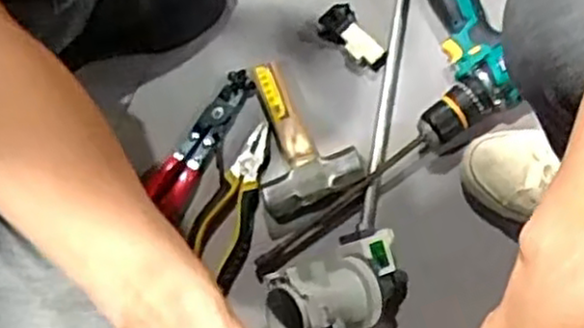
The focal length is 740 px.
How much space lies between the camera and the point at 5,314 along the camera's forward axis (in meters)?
0.484

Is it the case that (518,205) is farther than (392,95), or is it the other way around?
(392,95)

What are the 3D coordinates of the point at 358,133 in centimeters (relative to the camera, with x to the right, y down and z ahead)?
(7.9, -3.6, 86.8)

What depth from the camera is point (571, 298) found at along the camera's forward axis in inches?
11.09

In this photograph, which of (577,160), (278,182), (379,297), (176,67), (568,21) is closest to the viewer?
(577,160)

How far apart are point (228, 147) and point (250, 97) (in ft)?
0.197

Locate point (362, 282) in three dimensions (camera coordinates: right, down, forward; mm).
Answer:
(69, 116, 723)

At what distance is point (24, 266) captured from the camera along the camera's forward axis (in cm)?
49.7

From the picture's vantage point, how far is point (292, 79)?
83.6cm

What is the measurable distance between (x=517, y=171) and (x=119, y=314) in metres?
0.469

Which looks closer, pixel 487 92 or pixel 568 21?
pixel 568 21

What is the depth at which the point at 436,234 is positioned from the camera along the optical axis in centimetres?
79.3

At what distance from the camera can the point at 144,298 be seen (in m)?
0.418

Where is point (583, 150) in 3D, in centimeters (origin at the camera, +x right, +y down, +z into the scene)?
(12.3, -0.6, 30.6)

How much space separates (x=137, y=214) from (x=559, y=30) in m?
0.259

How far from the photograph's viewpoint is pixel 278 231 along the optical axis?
799 millimetres

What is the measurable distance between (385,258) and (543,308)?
44.9 cm

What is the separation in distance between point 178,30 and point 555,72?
1.836 ft

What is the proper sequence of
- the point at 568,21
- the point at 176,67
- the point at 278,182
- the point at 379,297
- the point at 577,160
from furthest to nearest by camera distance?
the point at 176,67, the point at 278,182, the point at 379,297, the point at 568,21, the point at 577,160

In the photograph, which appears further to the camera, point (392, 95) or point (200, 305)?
point (392, 95)

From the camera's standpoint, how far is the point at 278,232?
0.799 meters

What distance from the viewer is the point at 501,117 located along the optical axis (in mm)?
804

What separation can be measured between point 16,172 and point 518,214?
1.674 ft
